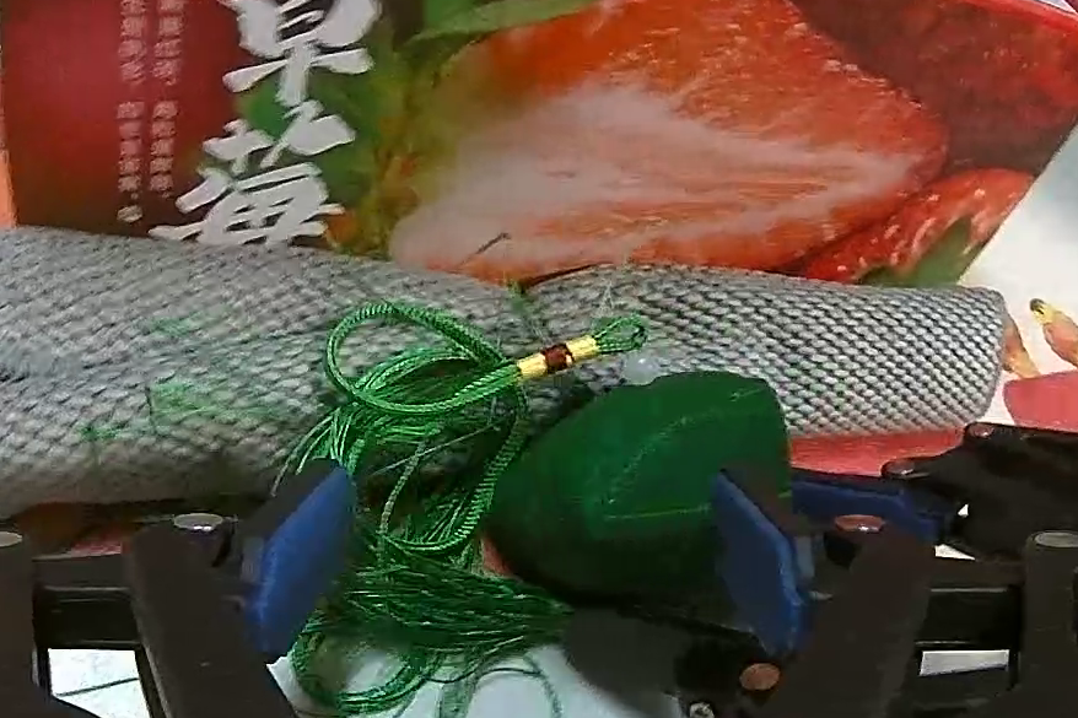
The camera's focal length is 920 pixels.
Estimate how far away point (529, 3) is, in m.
0.177
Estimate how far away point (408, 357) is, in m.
0.196
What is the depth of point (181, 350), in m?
0.174
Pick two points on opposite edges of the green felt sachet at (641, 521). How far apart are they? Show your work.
Real span ~ 4.6 cm
Opposite edges: (626, 386), (650, 600)
Apparent span = sqrt((650 - 626)**2 + (600 - 386)**2) = 215 px
